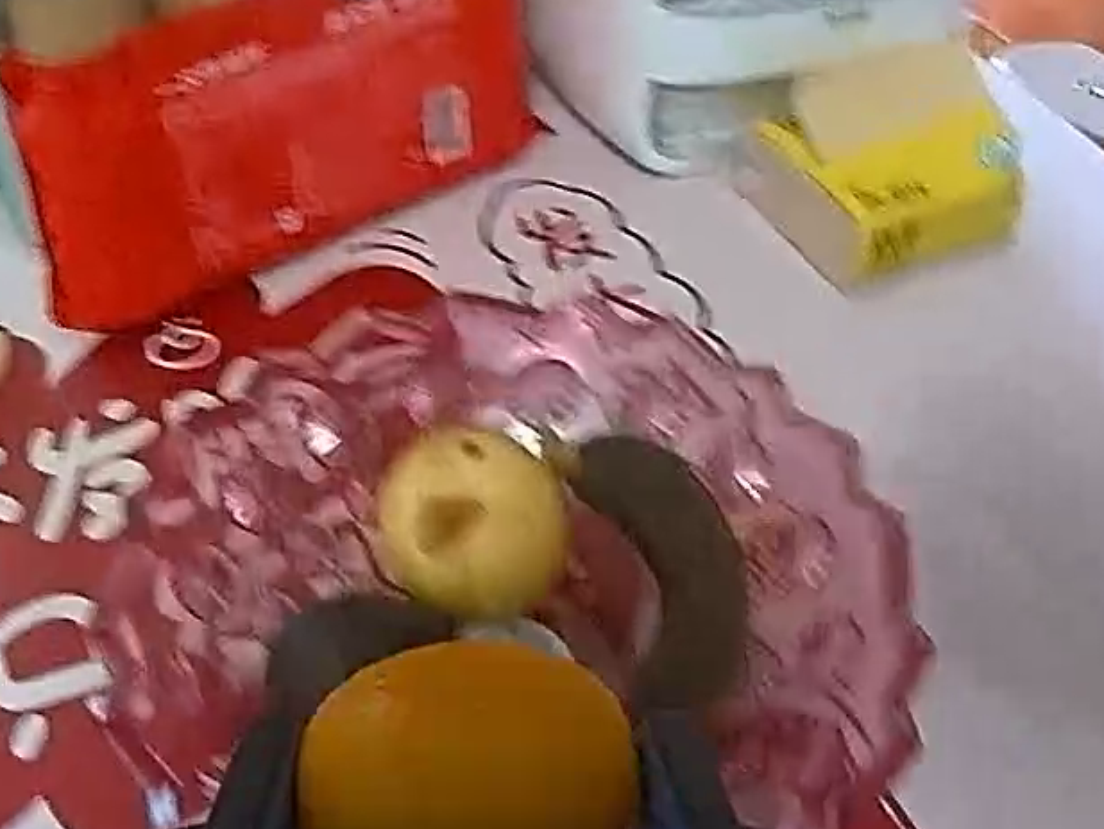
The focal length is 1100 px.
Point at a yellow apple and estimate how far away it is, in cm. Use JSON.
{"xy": [471, 518], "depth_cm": 38.6}
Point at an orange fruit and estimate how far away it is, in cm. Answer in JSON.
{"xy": [466, 781], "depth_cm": 10.4}
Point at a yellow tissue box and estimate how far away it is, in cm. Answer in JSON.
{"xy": [900, 169], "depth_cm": 53.1}
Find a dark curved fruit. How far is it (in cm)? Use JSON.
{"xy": [677, 554], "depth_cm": 39.0}
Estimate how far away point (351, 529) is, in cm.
43.3
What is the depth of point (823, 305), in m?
0.544
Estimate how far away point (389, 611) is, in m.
0.362
